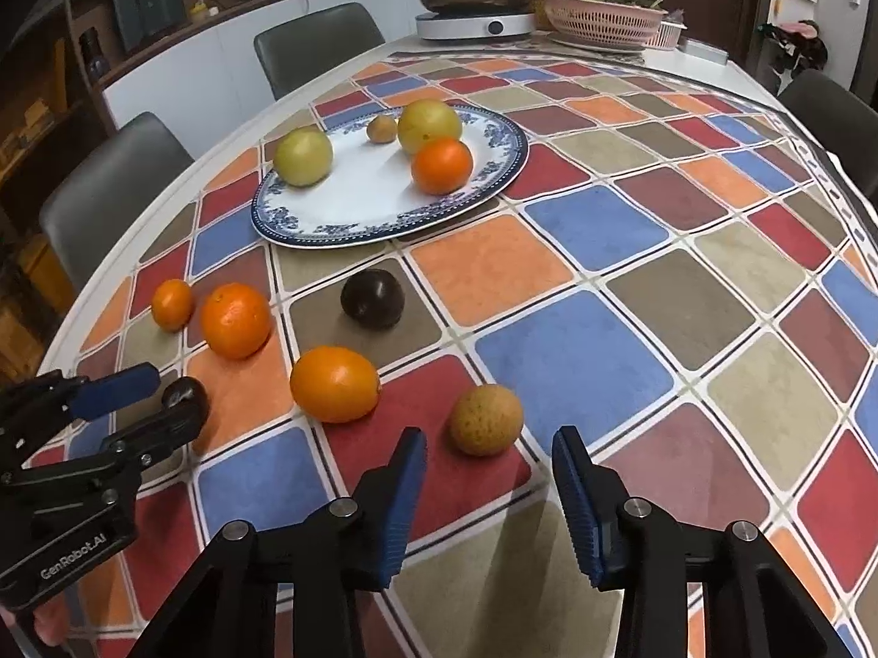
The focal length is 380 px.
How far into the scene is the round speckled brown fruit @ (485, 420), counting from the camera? 12.8 cm
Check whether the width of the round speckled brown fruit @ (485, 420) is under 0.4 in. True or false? False
